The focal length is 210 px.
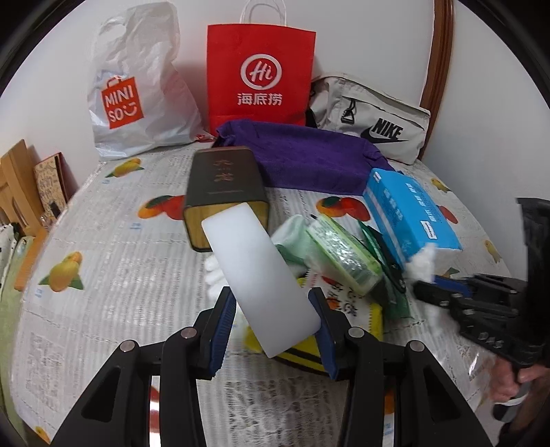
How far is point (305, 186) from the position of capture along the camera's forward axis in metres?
0.30

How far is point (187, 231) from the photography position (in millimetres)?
192

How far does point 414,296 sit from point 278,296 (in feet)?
0.45

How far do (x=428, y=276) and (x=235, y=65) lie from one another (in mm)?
475

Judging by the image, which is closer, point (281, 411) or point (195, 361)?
point (195, 361)

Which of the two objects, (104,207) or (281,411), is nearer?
(281,411)

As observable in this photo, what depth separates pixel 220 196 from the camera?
18.0cm

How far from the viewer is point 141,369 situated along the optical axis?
2.21 inches

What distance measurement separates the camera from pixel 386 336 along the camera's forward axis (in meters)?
0.16

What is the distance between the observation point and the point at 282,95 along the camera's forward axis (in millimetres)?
385

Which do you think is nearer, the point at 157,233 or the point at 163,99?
the point at 157,233

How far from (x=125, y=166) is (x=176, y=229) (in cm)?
24.0

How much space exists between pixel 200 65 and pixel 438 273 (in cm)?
64.4

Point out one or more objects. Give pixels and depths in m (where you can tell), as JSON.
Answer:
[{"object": "wall", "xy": [191, 63]}, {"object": "dark box", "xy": [225, 193], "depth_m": 0.184}, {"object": "bed cover", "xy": [113, 275], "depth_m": 0.179}]

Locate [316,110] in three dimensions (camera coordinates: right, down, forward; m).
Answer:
(0.106, -0.307, 0.433)

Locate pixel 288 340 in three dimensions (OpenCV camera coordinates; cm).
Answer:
(0.8, 4.6, 8.8)

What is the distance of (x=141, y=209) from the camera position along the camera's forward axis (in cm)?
25.2

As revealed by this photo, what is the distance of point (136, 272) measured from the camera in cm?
18.7
